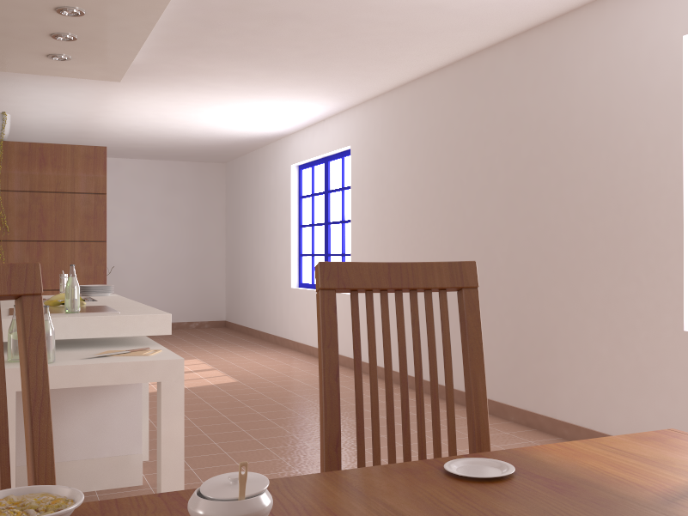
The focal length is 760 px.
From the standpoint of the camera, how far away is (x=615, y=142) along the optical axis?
409 cm

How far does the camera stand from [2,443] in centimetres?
122

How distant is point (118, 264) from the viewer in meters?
11.0

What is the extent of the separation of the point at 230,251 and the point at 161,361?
8.29 metres

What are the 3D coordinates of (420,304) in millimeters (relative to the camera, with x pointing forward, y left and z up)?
(6067, -610, -370)

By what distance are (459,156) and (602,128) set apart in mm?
1477

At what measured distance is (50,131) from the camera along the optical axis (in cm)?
871

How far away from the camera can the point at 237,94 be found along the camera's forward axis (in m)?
6.67

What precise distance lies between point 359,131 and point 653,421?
13.5 feet

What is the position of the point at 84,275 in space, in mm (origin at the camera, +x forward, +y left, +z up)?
(6359, 2154, -142)

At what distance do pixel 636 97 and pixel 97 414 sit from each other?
10.2 ft

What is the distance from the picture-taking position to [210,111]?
294 inches

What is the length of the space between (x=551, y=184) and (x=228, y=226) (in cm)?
755

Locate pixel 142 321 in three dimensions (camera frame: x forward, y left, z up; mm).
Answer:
(3590, 947, -298)

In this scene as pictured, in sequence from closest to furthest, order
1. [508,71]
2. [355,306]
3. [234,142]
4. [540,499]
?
1. [540,499]
2. [355,306]
3. [508,71]
4. [234,142]

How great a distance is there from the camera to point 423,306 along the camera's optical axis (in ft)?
19.7

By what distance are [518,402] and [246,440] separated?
175 cm

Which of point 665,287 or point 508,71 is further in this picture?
point 508,71

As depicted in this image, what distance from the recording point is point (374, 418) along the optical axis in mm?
1469

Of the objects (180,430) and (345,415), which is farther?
(345,415)

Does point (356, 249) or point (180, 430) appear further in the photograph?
point (356, 249)

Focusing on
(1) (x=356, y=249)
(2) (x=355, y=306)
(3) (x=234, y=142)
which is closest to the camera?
(2) (x=355, y=306)

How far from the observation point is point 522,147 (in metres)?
4.84
